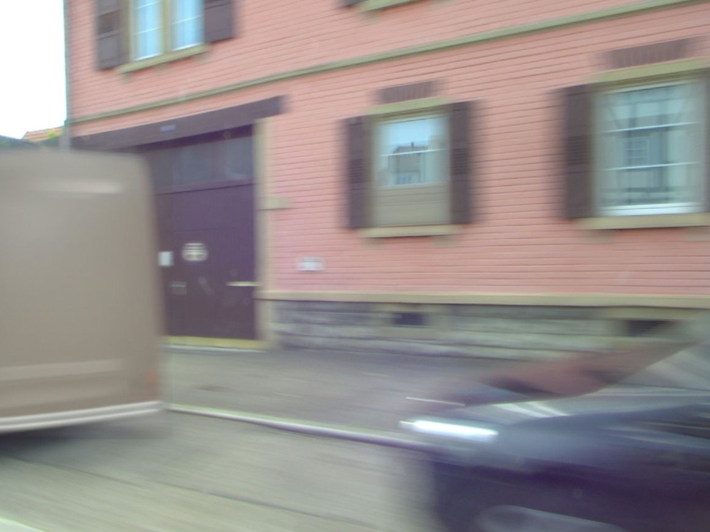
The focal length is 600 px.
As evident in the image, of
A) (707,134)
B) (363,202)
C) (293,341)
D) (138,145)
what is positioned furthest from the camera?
(138,145)

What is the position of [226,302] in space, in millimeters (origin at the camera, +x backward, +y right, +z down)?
(-10096, -2197, 599)

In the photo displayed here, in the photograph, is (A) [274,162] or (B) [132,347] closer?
(B) [132,347]

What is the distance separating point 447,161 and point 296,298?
2966mm

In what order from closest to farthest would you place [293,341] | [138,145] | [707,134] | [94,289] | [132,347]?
[94,289], [132,347], [707,134], [293,341], [138,145]

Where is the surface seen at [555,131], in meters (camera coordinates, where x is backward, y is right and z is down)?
(-7.74, 2.45, -1.59)

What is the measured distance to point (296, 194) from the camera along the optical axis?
9.23m

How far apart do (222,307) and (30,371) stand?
545 cm

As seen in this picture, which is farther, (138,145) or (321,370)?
(138,145)

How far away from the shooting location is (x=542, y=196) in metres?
7.78

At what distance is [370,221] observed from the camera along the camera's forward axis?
8.65 metres

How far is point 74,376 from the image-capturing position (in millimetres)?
5056

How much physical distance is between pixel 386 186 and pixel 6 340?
18.3 feet

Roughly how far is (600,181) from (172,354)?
20.9 feet

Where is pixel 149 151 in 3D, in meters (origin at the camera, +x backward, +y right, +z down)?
(-10.76, -3.77, -2.03)

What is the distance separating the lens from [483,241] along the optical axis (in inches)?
319

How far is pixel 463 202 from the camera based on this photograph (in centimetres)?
815

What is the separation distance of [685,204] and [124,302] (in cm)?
632

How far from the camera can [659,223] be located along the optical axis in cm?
723

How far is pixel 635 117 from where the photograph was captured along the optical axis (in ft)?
25.0

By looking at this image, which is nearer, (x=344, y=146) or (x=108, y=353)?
(x=108, y=353)

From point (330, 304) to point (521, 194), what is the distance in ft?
10.00

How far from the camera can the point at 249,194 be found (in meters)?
9.83
